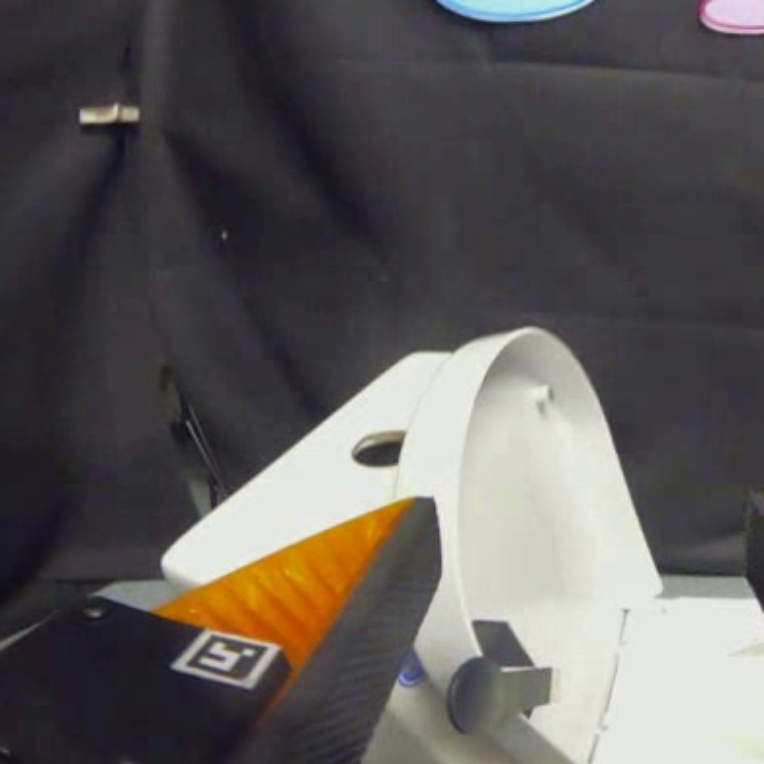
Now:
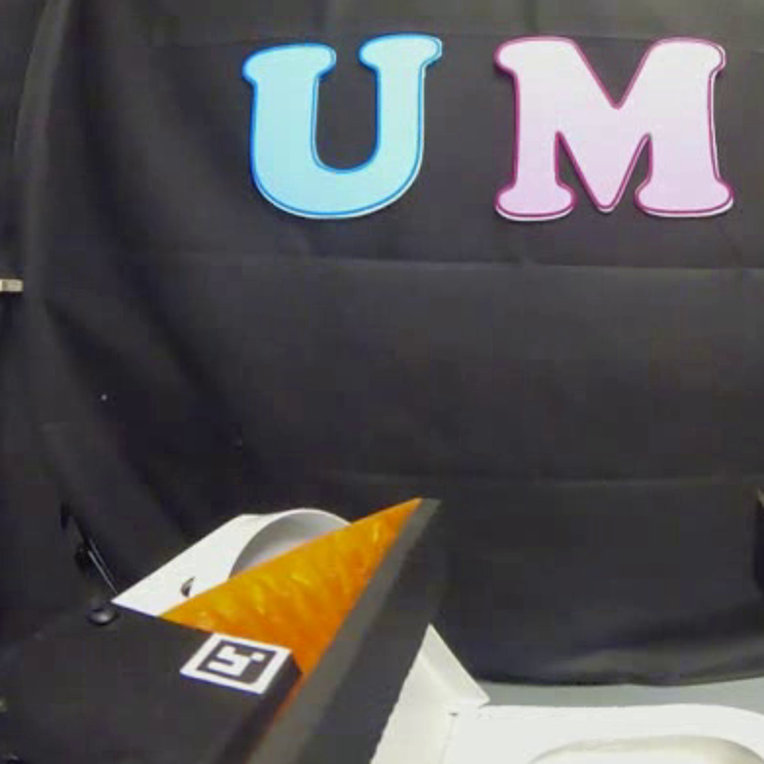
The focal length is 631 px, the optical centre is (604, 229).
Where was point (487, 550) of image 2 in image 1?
[648, 401]
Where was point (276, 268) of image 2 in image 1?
[447, 75]
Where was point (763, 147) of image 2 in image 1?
out of view
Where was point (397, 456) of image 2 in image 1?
[567, 292]
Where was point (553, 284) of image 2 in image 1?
[757, 103]
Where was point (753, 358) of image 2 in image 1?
out of view
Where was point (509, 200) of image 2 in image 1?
[715, 9]
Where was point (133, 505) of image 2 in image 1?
[249, 363]
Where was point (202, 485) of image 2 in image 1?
[335, 333]
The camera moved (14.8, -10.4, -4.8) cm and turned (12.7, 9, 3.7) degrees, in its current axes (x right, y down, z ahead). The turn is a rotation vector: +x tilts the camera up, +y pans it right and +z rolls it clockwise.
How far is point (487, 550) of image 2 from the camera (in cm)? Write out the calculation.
Match in image 1: (648, 401)
Lens distortion: too large to triangulate
Estimated depth ≈ 92.0 cm
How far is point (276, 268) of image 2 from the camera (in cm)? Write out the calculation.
Match in image 1: (447, 75)
Lens distortion: too large to triangulate
Estimated depth ≈ 89.6 cm
